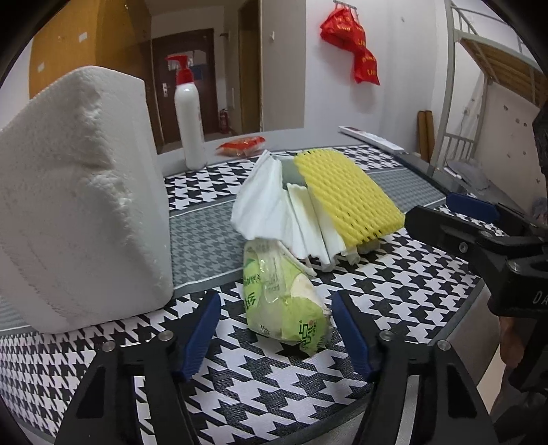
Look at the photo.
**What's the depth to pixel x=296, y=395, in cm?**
~9.6 cm

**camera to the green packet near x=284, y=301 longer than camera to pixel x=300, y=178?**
no

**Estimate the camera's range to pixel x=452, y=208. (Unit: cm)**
~14.7 cm

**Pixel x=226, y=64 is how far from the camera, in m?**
~2.458 m

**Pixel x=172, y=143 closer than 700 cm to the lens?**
yes

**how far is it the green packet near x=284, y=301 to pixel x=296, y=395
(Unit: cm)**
~5.9 cm

